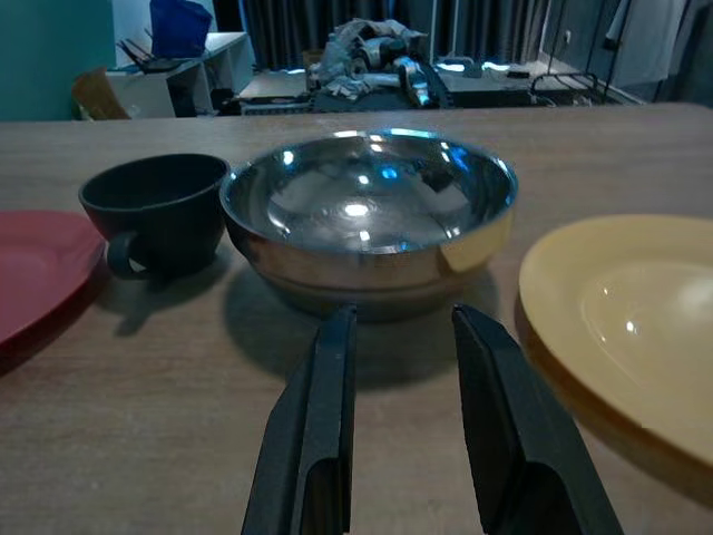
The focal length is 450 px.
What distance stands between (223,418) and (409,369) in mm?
92

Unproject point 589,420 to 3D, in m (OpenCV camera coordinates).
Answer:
(0.106, 0.071, 0.202)

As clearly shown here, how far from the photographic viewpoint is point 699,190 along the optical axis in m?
0.389

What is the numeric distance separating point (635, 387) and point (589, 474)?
0.579 ft

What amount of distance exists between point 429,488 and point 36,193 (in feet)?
1.481

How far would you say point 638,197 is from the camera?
0.382m

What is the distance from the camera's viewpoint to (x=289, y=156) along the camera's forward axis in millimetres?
315

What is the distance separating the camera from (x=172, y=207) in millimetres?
266

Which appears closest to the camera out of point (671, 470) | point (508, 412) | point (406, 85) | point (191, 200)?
point (508, 412)

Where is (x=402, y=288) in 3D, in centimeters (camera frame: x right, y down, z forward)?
(2.4, 1.2, 22.1)

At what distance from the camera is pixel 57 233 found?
351mm

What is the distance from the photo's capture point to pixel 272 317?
10.64 inches

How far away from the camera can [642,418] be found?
191mm

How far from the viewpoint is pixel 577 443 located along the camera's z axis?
68 millimetres

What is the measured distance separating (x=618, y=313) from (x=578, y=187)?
0.182 metres

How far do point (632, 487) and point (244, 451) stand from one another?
0.521ft

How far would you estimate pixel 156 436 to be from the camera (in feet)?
0.678

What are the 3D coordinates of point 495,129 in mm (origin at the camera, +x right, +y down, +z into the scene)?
(167, -158, 536)

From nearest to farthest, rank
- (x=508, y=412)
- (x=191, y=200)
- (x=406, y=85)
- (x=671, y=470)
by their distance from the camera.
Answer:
(x=508, y=412) < (x=671, y=470) < (x=191, y=200) < (x=406, y=85)

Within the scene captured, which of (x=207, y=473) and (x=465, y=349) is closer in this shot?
(x=465, y=349)

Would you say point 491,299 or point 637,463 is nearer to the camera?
point 637,463

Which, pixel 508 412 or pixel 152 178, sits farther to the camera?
pixel 152 178

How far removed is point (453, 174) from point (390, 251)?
0.118m
